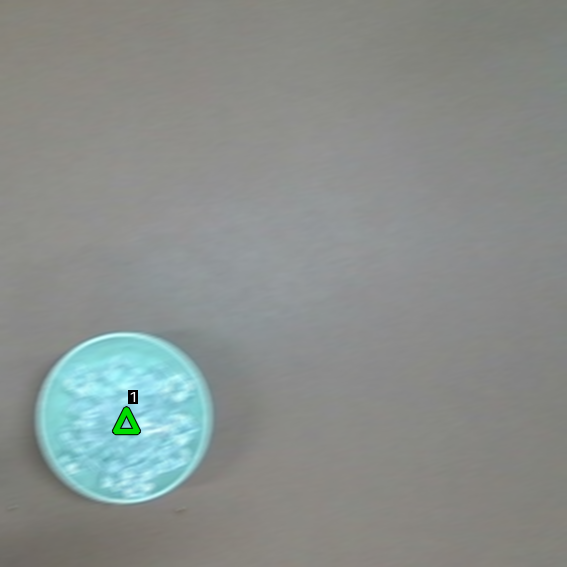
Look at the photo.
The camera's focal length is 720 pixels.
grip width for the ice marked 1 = 10 cm
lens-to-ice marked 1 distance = 58 cm
